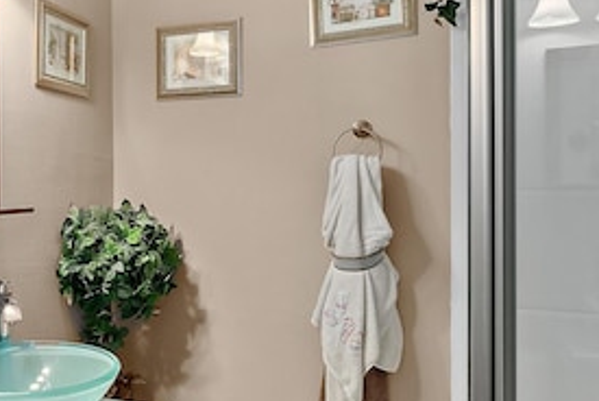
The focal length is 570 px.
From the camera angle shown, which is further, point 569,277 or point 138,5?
point 138,5

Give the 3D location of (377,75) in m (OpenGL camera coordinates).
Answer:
(0.23, 0.40, -1.93)

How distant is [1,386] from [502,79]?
4.61 ft

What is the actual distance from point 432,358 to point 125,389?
1003 millimetres

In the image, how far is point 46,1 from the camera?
168cm

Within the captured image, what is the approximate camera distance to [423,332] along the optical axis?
195 centimetres

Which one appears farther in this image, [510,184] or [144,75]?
[144,75]

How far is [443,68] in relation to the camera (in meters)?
1.89

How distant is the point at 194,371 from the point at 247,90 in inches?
40.8

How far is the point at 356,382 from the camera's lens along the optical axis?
182 cm

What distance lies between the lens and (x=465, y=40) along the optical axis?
5.85 ft

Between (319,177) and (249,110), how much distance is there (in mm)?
339

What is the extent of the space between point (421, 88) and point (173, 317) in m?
1.16

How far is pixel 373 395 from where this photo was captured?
191 cm

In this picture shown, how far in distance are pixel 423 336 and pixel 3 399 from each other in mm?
1317

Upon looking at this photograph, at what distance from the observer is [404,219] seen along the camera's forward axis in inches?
76.5

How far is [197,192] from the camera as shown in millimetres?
2054

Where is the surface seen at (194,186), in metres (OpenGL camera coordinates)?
(-0.39, 0.05, -2.06)

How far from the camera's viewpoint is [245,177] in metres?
2.03

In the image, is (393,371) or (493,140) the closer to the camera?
(493,140)

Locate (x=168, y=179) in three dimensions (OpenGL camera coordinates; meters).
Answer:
(-0.50, 0.08, -2.07)
